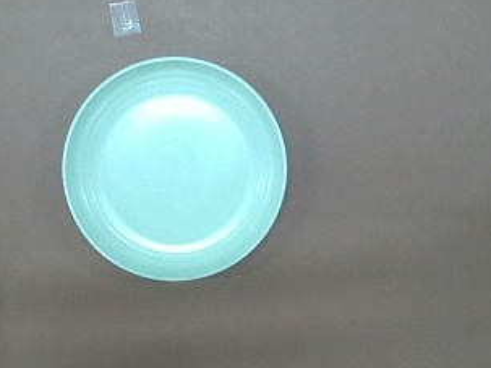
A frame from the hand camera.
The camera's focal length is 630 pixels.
1. please estimate depth for the plate near (x=172, y=151)
A. 0.570 metres
B. 0.838 metres
A
2. will need to grip the plate near (x=172, y=151), how wide is it
A. 0.113 metres
B. 0.197 metres
B
